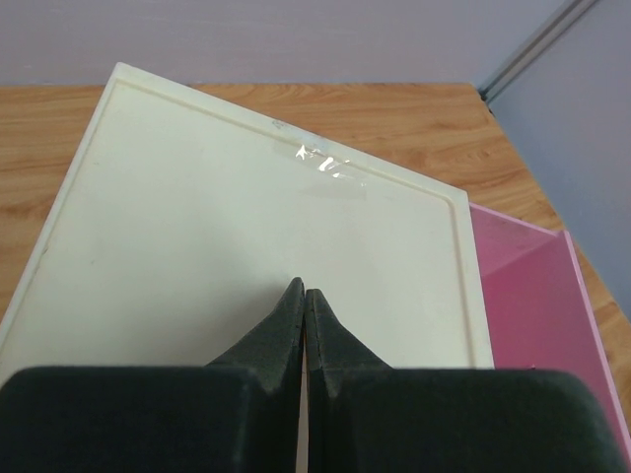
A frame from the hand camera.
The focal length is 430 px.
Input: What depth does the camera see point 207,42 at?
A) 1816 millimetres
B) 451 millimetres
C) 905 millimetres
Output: B
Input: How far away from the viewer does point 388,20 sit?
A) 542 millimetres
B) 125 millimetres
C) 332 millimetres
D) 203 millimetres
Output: A
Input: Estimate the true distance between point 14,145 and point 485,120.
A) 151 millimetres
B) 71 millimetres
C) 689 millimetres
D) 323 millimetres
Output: C
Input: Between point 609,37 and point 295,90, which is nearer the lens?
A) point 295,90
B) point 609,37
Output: A
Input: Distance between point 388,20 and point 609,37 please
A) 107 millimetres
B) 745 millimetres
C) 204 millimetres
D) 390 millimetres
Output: D
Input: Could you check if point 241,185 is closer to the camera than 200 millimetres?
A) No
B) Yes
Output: B
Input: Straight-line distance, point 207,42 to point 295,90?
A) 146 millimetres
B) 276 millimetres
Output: A
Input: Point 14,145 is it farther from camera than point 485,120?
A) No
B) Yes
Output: A
